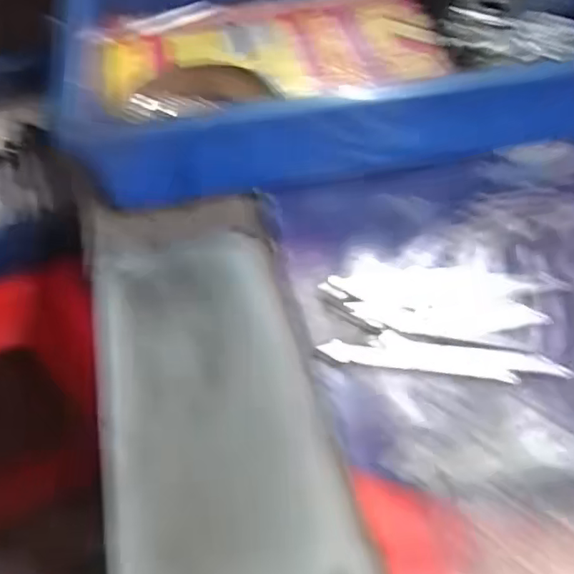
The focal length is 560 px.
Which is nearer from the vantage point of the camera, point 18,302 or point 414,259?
point 414,259

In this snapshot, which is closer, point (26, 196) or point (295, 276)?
point (295, 276)

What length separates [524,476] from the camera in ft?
0.873

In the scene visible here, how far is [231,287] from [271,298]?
0.075ft

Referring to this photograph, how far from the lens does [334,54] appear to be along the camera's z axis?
45.6cm

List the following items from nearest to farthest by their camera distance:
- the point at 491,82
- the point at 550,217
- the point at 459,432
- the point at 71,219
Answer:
1. the point at 459,432
2. the point at 491,82
3. the point at 550,217
4. the point at 71,219

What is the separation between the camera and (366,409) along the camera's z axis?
28.5cm

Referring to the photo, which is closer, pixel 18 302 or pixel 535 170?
pixel 535 170

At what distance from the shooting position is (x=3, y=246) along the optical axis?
1.674 feet

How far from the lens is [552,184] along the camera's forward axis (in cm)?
37.0

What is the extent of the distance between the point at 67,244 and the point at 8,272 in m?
0.063

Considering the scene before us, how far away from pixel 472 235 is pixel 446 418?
0.122 metres

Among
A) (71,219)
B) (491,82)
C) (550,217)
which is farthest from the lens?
(71,219)

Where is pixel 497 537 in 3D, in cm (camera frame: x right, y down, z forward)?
(8.9, 10.5, 25.3)

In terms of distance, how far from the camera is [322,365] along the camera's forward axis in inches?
11.67

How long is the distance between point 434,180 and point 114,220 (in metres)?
0.214

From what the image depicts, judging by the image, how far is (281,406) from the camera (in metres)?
0.278

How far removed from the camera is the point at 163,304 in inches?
12.20

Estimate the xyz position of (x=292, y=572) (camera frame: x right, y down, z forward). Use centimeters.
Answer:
(0.2, 11.1, 23.8)

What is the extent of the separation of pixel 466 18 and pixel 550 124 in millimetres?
130

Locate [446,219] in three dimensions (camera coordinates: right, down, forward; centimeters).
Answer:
(10.3, -4.4, 35.7)

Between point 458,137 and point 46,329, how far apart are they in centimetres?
45.8

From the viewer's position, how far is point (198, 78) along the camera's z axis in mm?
425
